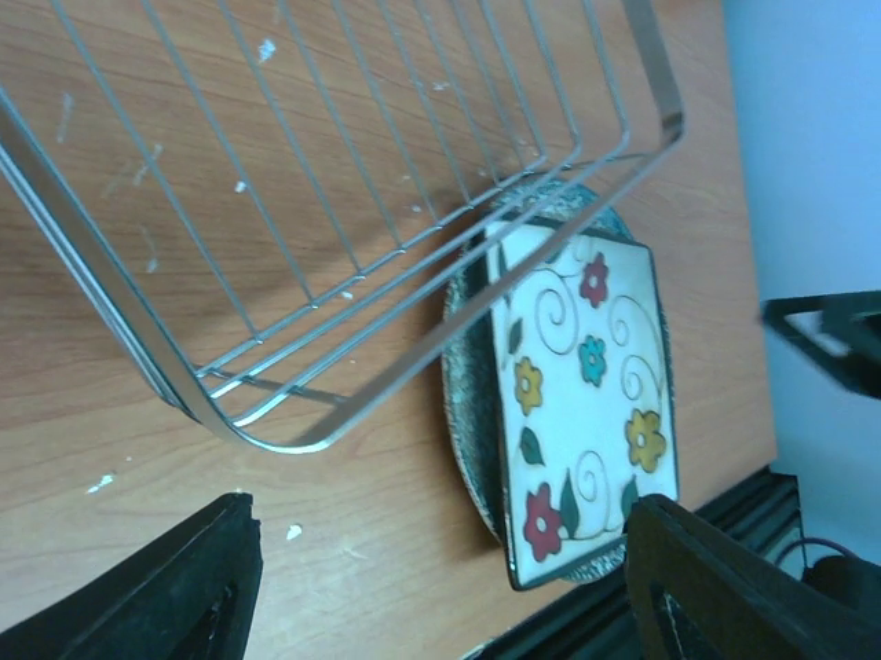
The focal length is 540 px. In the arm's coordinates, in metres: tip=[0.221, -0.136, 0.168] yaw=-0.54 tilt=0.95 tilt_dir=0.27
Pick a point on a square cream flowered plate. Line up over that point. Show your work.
Square cream flowered plate: pixel (580, 337)
Spot straight below the gripper: (164, 478)
Offset right in the image ~ 0.252 m
Offset up in the image ~ 0.083 m
Image right, in the arm's axes = (cos(yaw), sin(yaw)) = (cos(-0.54), sin(-0.54)) = (0.858, -0.514)
Image up, in the arm's axes = (-sin(yaw), cos(yaw)) = (0.514, 0.858)
Move = offset right * image right + offset up * image up = 0.252 * (0.858, -0.514) + 0.083 * (0.514, 0.858) = (0.259, -0.058) m
New position = tip + move = (0.221, -0.136) + (0.259, -0.058) = (0.480, -0.194) m
Length of the move = sqrt(0.259**2 + (-0.058)**2) = 0.265 m
Lined up to begin with (within 0.02 m)? 0.265 >= 0.02, so no
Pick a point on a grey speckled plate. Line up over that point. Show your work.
Grey speckled plate: pixel (470, 356)
Spot straight below the gripper: (164, 478)
Offset right in the image ~ 0.155 m
Offset up in the image ~ 0.061 m
Image right, in the arm's axes = (cos(yaw), sin(yaw)) = (cos(-0.54), sin(-0.54)) = (0.858, -0.514)
Image up, in the arm's axes = (-sin(yaw), cos(yaw)) = (0.514, 0.858)
Move = offset right * image right + offset up * image up = 0.155 * (0.858, -0.514) + 0.061 * (0.514, 0.858) = (0.164, -0.027) m
New position = tip + move = (0.221, -0.136) + (0.164, -0.027) = (0.385, -0.163) m
Length of the move = sqrt(0.164**2 + (-0.027)**2) = 0.166 m
Lined up to begin with (within 0.02 m)? 0.166 >= 0.02, so no
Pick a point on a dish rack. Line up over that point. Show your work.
Dish rack: pixel (472, 92)
Spot straight below the gripper: (164, 478)
Offset right in the image ~ 0.166 m
Offset up in the image ~ 0.241 m
Image right, in the arm's axes = (cos(yaw), sin(yaw)) = (cos(-0.54), sin(-0.54)) = (0.858, -0.514)
Image up, in the arm's axes = (-sin(yaw), cos(yaw)) = (0.514, 0.858)
Move = offset right * image right + offset up * image up = 0.166 * (0.858, -0.514) + 0.241 * (0.514, 0.858) = (0.266, 0.121) m
New position = tip + move = (0.221, -0.136) + (0.266, 0.121) = (0.487, -0.015) m
Length of the move = sqrt(0.266**2 + 0.121**2) = 0.292 m
Lined up to begin with (within 0.02 m)? 0.292 >= 0.02, so no
